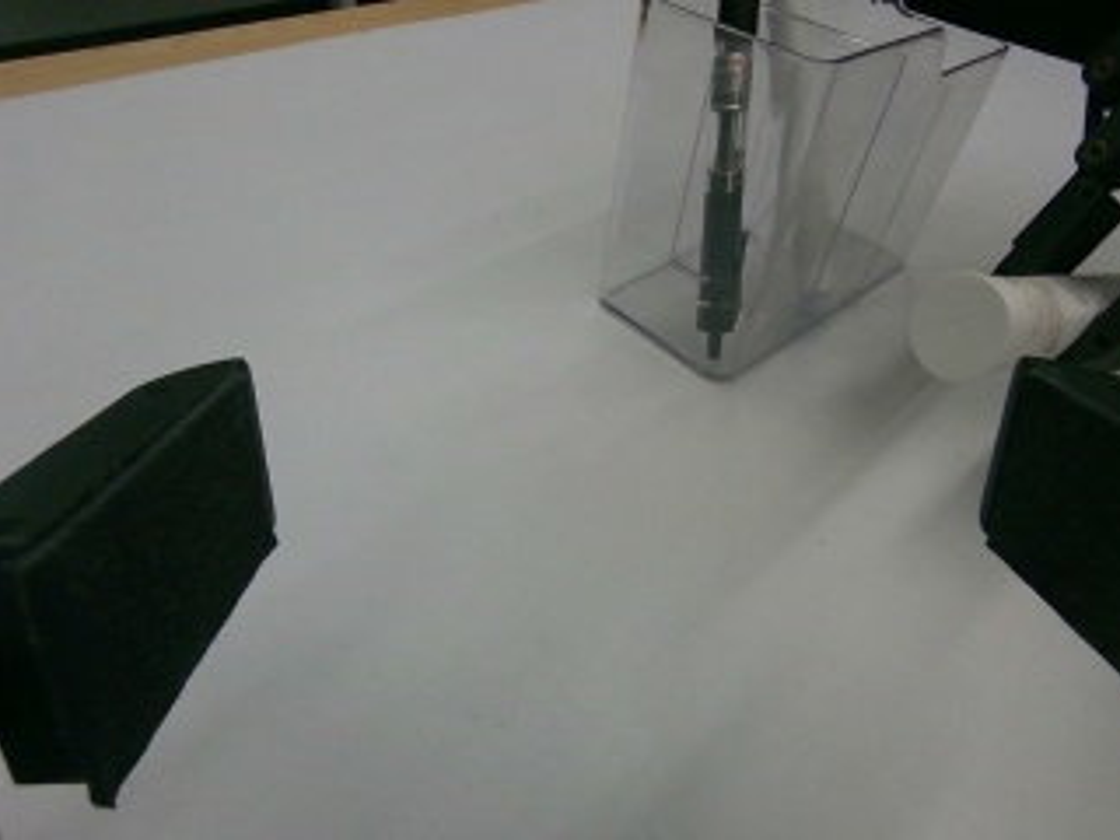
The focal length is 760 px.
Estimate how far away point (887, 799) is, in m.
0.154
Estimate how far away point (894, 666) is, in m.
0.177
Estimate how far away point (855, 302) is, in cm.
29.2
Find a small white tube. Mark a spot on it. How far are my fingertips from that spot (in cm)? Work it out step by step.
Where the fingertips would meet: pixel (639, 463), depth ≈ 11.2 cm
Small white tube: pixel (988, 320), depth ≈ 17.8 cm
Forward = object depth - fingertip depth = 17.8 - 11.2 = 6.6 cm
Right of the fingertips ≈ 8.9 cm
Down from the fingertips ≈ -3.0 cm
Total distance = √(forward² + right² + down²) = √(6.6² + 8.9² + (-3.0)²) = 11.5 cm
